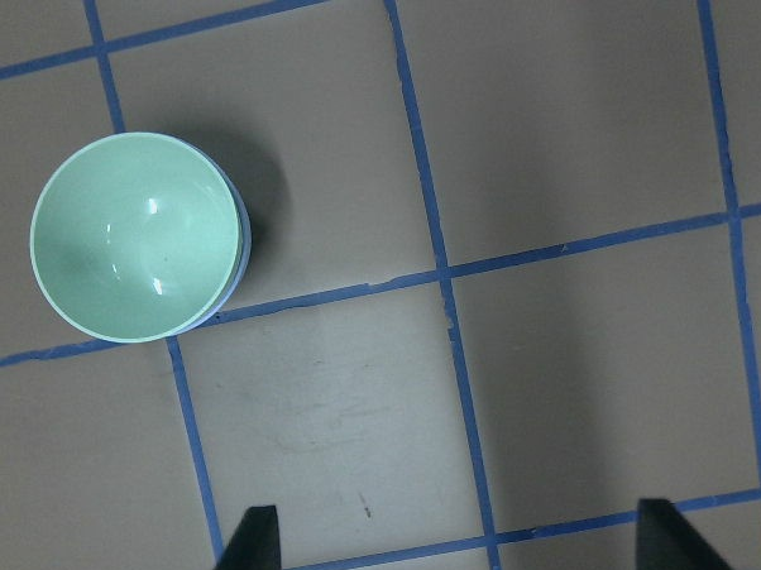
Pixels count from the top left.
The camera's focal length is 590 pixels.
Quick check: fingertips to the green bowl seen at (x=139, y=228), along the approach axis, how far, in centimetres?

Approximately 33.0 centimetres.

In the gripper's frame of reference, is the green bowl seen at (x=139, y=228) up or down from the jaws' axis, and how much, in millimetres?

Move the gripper 84 millimetres up.

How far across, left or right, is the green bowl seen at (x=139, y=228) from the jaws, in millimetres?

235 millimetres to the left or so.

